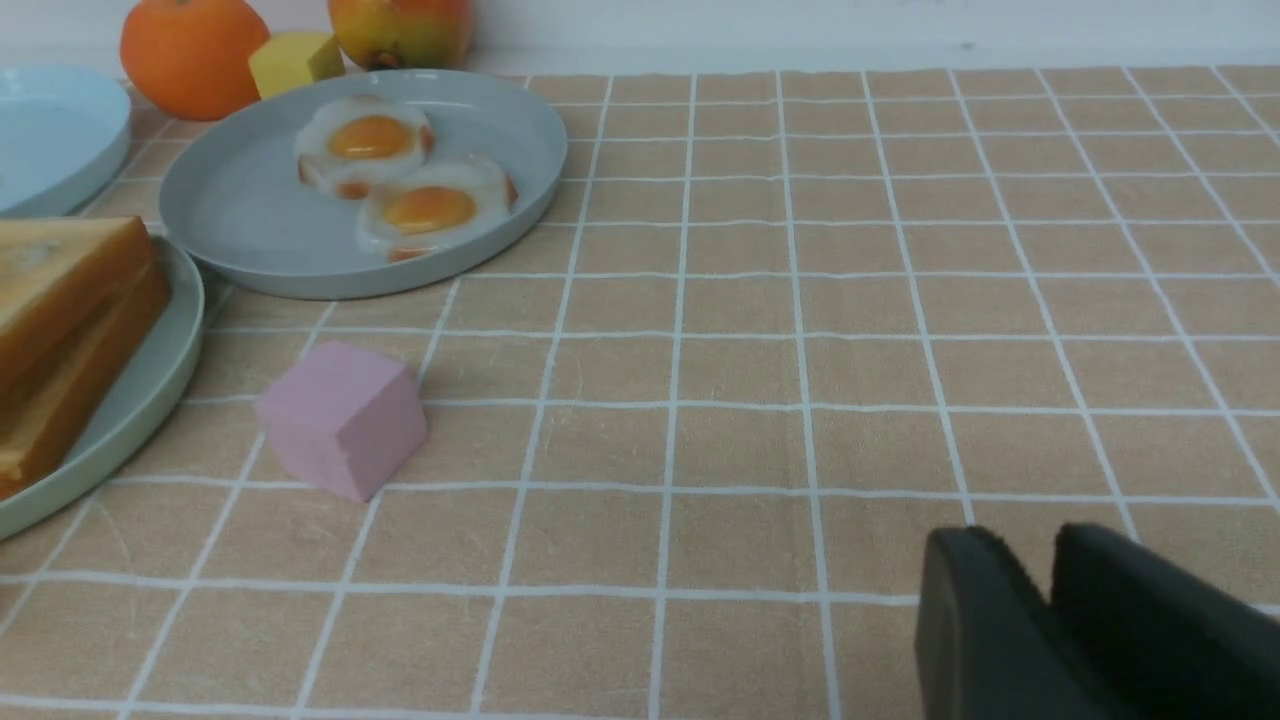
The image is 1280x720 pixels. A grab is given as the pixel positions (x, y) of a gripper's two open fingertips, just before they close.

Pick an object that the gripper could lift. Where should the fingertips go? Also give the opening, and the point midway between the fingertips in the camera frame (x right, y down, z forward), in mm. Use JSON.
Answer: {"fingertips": [[268, 494], [445, 408]], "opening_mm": 62, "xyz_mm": [-100, 24, 304]}

